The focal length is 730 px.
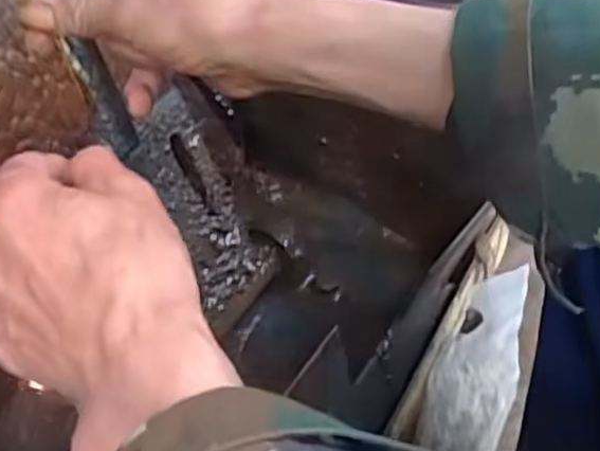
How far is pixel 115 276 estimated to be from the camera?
0.821 ft

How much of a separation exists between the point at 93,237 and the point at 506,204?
0.18 meters

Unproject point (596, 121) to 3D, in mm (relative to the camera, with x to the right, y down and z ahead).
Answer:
(117, -41, 284)

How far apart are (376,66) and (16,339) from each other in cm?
19.0

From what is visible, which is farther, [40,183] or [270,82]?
[270,82]

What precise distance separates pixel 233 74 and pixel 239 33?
0.085ft

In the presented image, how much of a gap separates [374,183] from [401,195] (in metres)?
0.03

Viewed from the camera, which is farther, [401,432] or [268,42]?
[401,432]

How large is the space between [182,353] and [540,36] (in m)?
0.19

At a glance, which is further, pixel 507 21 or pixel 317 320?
pixel 317 320

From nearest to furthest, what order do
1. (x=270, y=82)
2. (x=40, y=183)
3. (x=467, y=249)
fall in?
(x=40, y=183), (x=270, y=82), (x=467, y=249)

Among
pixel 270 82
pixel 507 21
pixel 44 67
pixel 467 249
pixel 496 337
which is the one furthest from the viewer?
pixel 496 337

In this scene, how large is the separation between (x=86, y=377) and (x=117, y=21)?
191mm

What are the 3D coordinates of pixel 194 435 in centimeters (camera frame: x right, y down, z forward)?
(-3.0, 5.9, 20.6)

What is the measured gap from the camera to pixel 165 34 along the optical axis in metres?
0.34

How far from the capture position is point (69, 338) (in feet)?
0.82

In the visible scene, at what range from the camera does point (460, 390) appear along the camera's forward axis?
1.889 ft

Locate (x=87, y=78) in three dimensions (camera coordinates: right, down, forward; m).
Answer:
(-0.120, -0.083, 0.409)

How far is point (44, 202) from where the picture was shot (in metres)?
0.27

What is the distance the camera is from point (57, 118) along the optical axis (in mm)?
497

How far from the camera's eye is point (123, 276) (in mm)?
251

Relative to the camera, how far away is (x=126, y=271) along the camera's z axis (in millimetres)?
252

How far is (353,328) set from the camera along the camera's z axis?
1.993 feet
